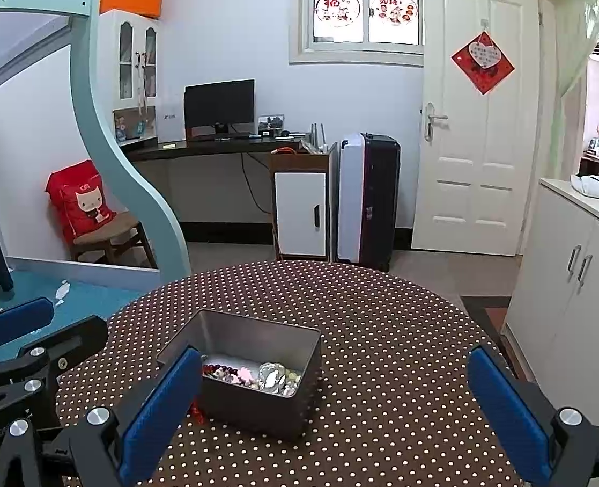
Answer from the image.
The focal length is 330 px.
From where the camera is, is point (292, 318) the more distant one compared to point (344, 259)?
Nope
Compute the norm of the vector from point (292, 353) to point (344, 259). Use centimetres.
167 cm
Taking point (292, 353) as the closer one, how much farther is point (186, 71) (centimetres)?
173 cm
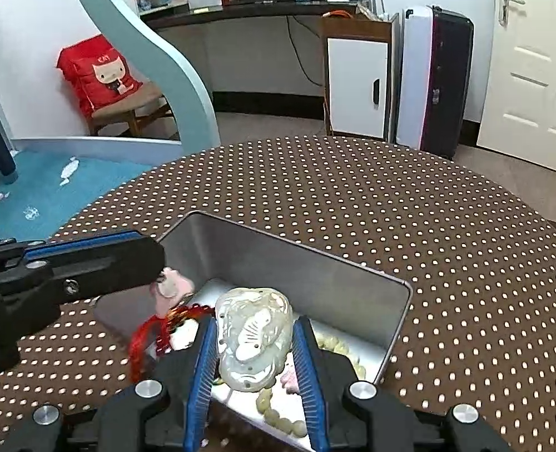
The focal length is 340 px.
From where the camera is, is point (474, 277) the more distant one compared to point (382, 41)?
Nope
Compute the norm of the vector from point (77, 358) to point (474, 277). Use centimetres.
31 cm
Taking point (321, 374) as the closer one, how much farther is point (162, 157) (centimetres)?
81 cm
